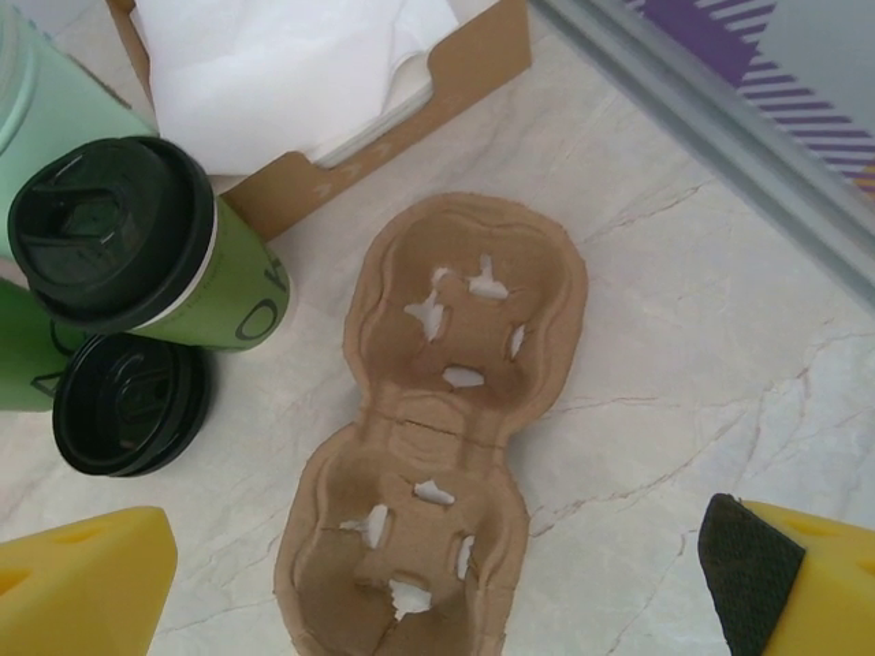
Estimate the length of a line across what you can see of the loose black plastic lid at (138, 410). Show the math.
Actual span ≈ 8.8 cm
Edges: (55, 394), (202, 423)
Span in pixels = √((202 − 55)² + (423 − 394)²) = 150 px
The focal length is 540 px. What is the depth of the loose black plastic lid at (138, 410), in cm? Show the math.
Depth = focal length × actual span ÷ span in pixels = 540 × 8.8 ÷ 150 = 31.7 cm
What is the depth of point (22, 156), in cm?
22.5
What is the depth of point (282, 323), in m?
0.322
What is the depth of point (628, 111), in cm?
30.3
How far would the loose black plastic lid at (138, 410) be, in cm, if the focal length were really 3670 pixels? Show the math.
Depth = focal length × actual span ÷ span in pixels = 3670 × 8.8 ÷ 150 = 215.3 cm
